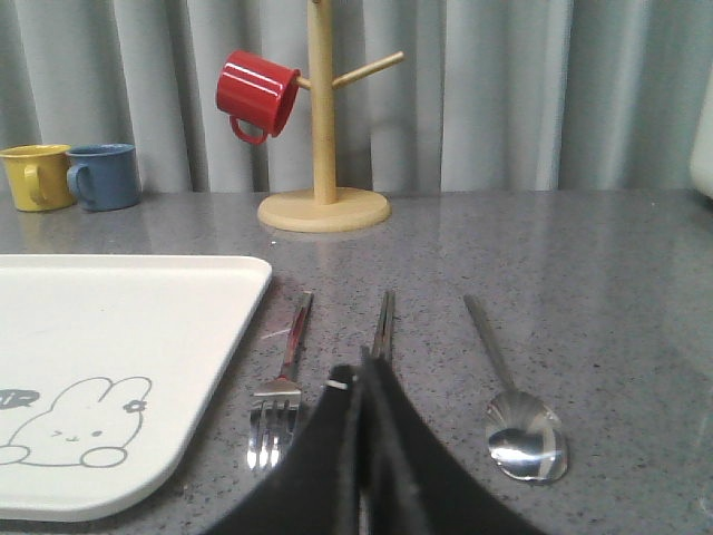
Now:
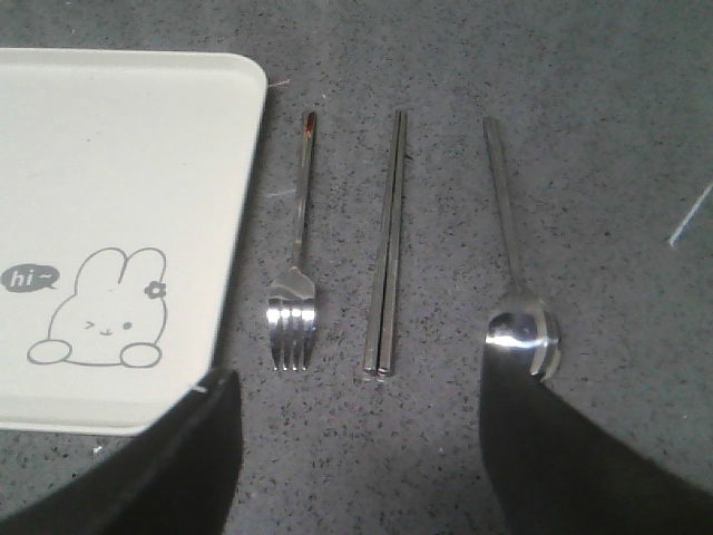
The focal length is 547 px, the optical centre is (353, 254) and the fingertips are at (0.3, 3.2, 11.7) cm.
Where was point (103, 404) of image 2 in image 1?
[47, 497]
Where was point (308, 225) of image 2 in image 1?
[299, 361]
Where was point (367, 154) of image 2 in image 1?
[358, 316]
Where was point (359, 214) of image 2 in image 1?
[350, 353]
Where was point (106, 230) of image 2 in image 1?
[98, 366]
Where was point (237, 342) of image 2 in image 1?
[212, 449]
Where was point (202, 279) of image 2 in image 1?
[185, 398]
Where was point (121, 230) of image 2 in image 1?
[113, 365]
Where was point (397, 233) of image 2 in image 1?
[387, 364]
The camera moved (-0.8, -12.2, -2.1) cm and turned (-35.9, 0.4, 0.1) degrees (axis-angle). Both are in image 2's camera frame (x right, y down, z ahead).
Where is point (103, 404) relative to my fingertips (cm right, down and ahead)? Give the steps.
Same point in image 1: (47, 497)
Lens distortion: small
Corrected for the turn = (47, 497) rotated by (35.9, -0.4, -0.1) degrees = (63, 139)
Shift in y = 139 - 404 = -265 px
Pixels from centre = 139 - 254 = -115 px
Depth = (focal length × move down - pixels from centre × move ahead) / shift = (547 × (-12.2) - (-115) × (-2.1)) / (-265) = (-6673.4 - 241.5) / (-265) = -6914.9 / (-265) = 26.1 cm
Right of the camera ≈ -11.8 cm
Down from the camera ≈ 7.0 cm
From the fingertips = (right, down, depth) - fingertips = (-11.8, 7.0, 26.1) - (0.3, 3.2, 11.7) = (-12.1, 3.8, 14.4) cm
Between the fingers? no
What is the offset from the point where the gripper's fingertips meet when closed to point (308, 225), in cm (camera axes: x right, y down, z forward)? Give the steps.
Same point in image 1: (299, 361)
Lens distortion: small
Corrected for the turn = (299, 361) rotated by (35.9, -0.4, -0.1) degrees = (290, 1)
Shift in y = 1 - 225 = -224 px
Pixels from centre = 1 - 254 = -253 px
Depth = (focal length × move down - pixels from centre × move ahead) / shift = (547 × (-12.2) - (-253) × (-2.1)) / (-224) = (-6673.4 - 531.3) / (-224) = -7204.7 / (-224) = 32.2 cm
Right of the camera = (x - centre x) × depth / focal length = (308 - 353) × 32.2 / 547 = -2.6 cm
Down from the camera = (y - centre y) × depth / focal length = (225 - 254) × 32.2 / 547 = -1.7 cm
From the fingertips = (right, down, depth) - fingertips = (-2.6, -1.7, 32.2) - (0.3, 3.2, 11.7) = (-2.9, -4.9, 20.5) cm
Between the fingers? no
